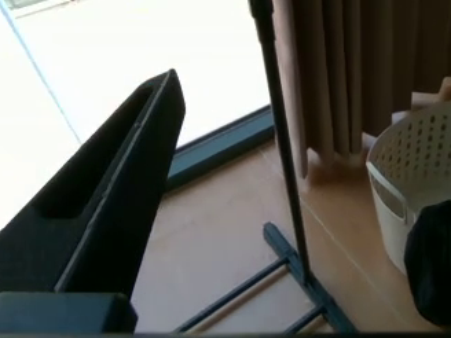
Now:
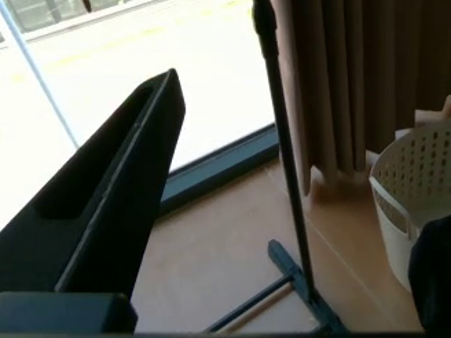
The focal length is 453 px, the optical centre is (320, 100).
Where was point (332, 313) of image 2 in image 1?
[327, 296]
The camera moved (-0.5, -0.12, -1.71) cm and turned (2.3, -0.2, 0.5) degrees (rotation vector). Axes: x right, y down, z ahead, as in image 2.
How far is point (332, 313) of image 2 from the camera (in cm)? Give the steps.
Same point in image 1: (327, 296)
Lens distortion: small
Without the rotation = (327, 296) rotated by (-2.3, 0.2, -0.5) degrees = (331, 318)
Shift in y = 318 - 313 = 5 px, too small to triangulate
Depth ~ 126.0 cm
